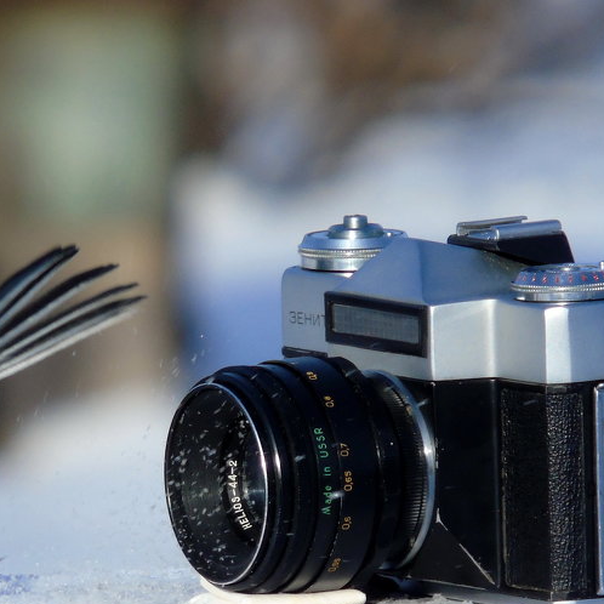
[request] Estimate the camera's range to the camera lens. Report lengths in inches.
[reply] It's roughly 23.4 in from the lens.
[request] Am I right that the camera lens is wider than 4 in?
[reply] No.
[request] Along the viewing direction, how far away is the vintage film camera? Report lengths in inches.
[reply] I'd say 24.1 in.
